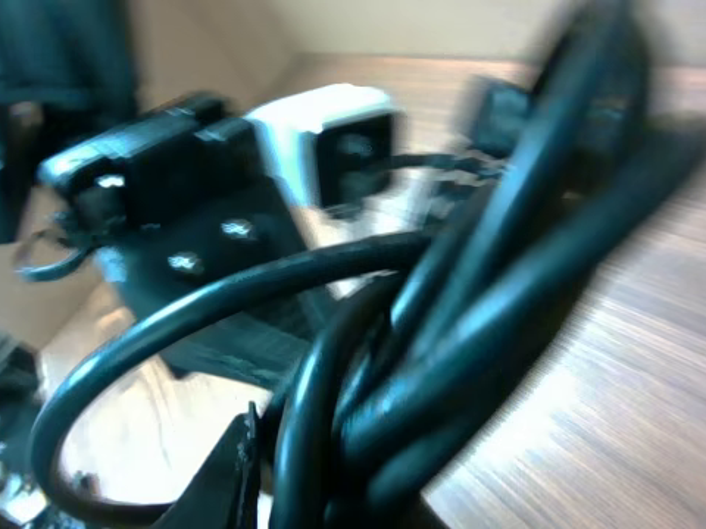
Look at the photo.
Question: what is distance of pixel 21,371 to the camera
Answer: It's 2.073 meters away.

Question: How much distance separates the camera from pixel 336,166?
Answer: The camera is 0.200 meters from pixel 336,166.

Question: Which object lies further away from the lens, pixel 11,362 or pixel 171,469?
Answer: Pixel 11,362 is deeper.

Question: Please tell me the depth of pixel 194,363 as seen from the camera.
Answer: The depth is 0.159 meters.

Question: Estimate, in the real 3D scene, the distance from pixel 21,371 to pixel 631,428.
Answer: The distance is about 2.487 meters.

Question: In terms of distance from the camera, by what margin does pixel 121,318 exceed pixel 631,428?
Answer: That's about 0.438 meters.

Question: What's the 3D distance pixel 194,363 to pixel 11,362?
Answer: That's roughly 2.543 meters.

